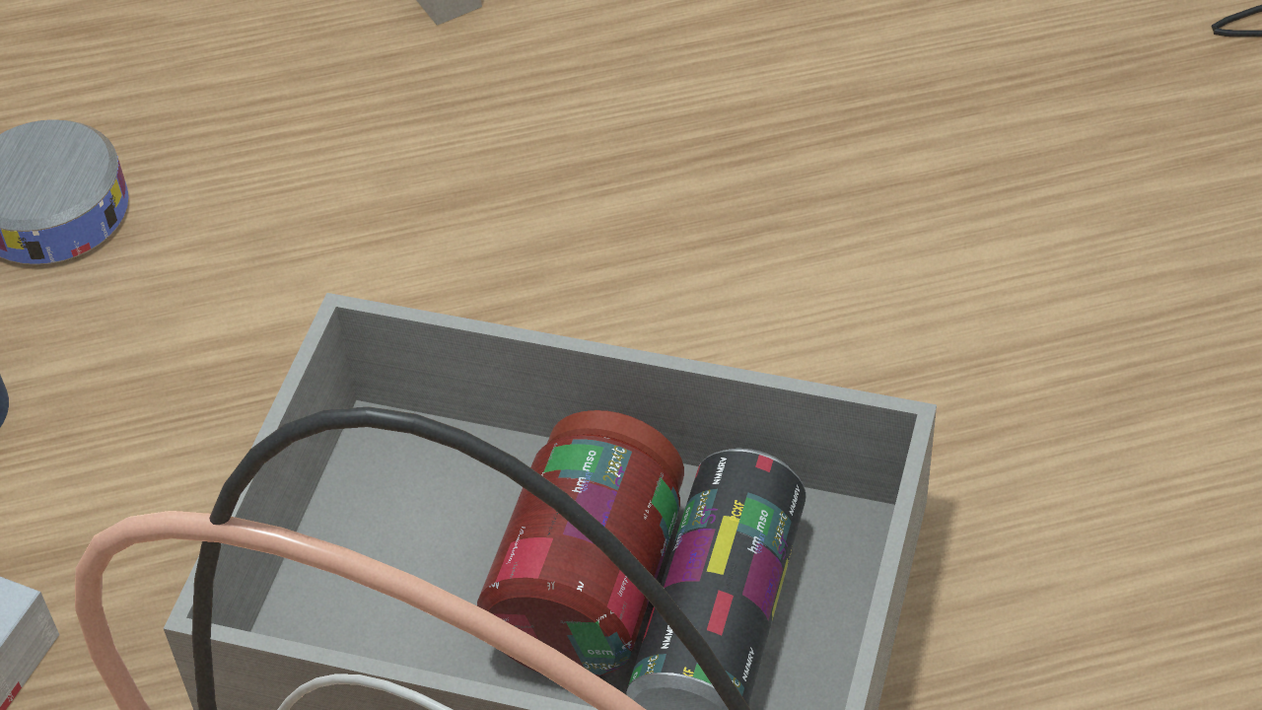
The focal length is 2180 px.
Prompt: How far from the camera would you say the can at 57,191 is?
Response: 117.3 cm

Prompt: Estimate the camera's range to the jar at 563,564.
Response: 95.0 cm

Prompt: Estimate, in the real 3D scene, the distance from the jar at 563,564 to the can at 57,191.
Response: 39.9 cm

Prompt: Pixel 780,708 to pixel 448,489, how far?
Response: 20.3 cm

